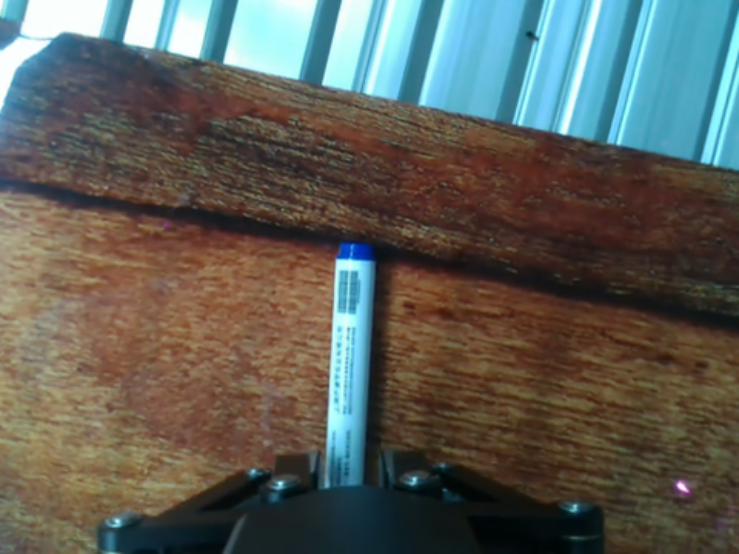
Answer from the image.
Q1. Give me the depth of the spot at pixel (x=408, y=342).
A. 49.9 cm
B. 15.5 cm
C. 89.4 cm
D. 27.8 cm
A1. D

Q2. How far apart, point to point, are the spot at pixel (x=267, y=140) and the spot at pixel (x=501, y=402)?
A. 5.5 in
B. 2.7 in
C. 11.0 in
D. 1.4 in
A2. A

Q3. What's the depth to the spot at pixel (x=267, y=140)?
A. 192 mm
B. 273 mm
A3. B

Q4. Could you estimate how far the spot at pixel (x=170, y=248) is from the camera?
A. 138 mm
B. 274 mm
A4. B

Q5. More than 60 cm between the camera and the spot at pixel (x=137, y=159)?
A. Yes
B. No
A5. B

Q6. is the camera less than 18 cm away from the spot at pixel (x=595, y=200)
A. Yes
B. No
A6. B

